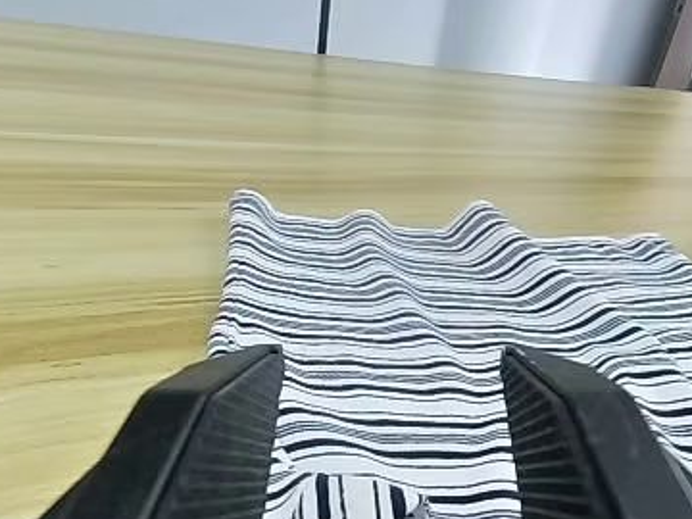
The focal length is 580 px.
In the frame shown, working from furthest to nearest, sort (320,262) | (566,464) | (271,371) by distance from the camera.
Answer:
(320,262)
(271,371)
(566,464)

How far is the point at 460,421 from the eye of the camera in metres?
0.204

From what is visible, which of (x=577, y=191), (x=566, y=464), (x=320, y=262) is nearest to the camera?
(x=566, y=464)

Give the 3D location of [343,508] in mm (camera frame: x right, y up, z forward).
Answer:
(-1, -62, 140)

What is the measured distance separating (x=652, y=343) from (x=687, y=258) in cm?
15.3

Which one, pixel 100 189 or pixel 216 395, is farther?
pixel 100 189

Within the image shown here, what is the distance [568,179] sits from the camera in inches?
19.75

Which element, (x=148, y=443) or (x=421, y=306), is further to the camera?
(x=421, y=306)

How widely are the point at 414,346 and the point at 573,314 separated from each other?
96 mm

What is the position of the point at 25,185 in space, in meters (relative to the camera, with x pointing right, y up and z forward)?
(-0.171, 0.038, 0.342)

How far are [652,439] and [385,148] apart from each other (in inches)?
18.07

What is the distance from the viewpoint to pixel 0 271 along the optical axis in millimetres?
260

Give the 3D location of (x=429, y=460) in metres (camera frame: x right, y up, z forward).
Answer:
(0.027, -0.067, 0.185)

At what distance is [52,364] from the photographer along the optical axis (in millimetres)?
212

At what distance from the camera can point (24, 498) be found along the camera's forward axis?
16.0 centimetres

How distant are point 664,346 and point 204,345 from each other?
0.701 feet

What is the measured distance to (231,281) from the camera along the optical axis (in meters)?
0.273

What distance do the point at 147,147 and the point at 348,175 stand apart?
0.450 feet

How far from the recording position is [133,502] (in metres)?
0.058

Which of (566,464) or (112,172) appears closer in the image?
(566,464)

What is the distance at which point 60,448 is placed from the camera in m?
0.177

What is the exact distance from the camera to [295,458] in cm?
17.6

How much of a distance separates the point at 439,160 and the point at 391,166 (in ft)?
0.188
